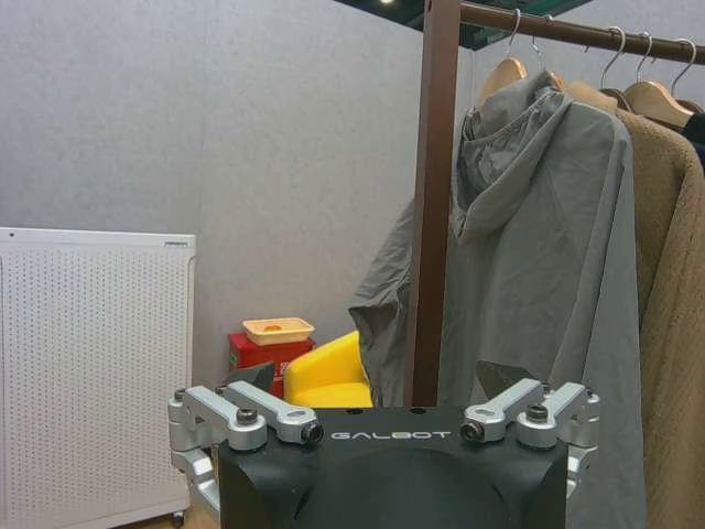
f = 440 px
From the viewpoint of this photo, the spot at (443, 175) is 55.0 cm away.
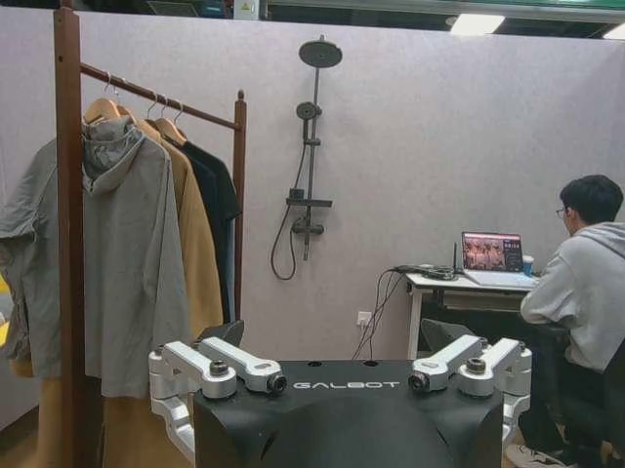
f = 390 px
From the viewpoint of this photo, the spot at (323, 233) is 242.1 cm away.
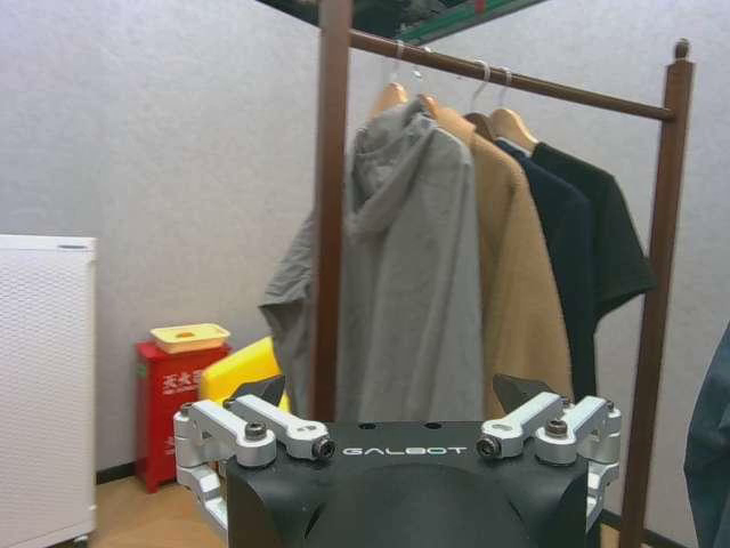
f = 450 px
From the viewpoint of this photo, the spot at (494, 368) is 51.8 cm away.
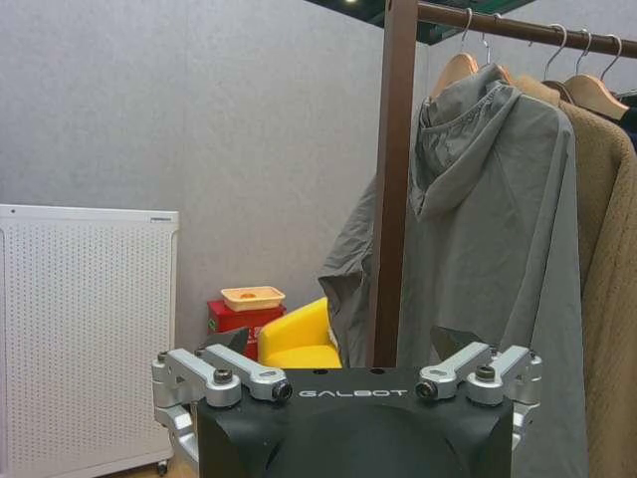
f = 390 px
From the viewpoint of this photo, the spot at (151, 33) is 172.6 cm away.
